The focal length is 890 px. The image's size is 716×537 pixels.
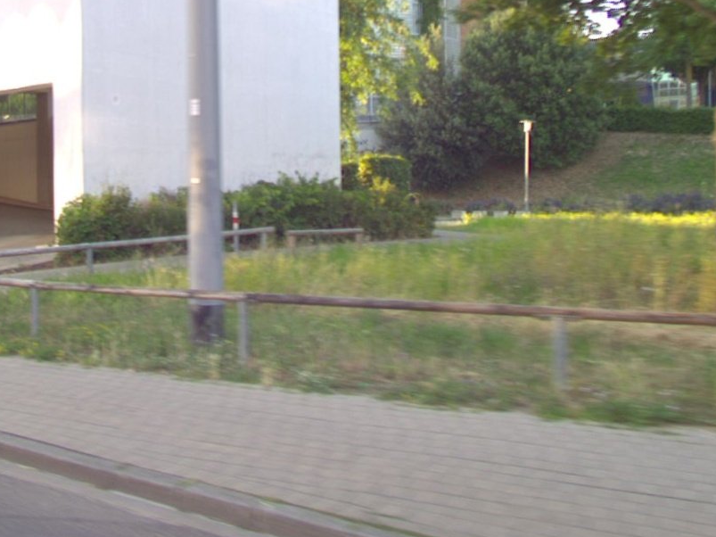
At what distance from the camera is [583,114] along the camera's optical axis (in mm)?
51215

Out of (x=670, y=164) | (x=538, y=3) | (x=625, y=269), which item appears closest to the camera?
(x=625, y=269)

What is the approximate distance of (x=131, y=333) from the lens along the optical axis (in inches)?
325

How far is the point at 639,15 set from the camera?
51.6 ft

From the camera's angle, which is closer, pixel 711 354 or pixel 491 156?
pixel 711 354

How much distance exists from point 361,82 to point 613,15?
14426 mm

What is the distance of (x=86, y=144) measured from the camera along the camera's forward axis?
1734cm

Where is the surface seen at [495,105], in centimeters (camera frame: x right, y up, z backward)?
(737, 873, -5041)

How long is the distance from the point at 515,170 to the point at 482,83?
5383 millimetres

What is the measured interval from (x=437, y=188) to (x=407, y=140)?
125 inches

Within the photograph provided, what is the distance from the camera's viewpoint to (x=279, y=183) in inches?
907

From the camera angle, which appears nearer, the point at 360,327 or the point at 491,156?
the point at 360,327

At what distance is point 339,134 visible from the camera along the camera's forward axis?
83.3 ft

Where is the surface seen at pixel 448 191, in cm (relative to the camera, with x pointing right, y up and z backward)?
(506, 436, -5238)

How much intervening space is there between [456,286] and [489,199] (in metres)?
41.2

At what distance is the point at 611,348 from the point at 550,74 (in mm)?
44005

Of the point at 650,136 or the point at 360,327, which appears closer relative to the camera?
the point at 360,327

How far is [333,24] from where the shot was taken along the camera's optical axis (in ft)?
82.1

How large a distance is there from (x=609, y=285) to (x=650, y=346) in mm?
2071

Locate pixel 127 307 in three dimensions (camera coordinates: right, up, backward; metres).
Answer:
(-2.60, -0.44, -9.89)

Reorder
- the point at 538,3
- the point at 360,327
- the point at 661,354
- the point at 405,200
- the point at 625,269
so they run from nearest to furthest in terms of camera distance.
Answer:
the point at 661,354
the point at 360,327
the point at 625,269
the point at 538,3
the point at 405,200

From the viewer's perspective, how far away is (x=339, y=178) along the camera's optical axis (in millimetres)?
25466

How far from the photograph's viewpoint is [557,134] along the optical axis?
50542 millimetres
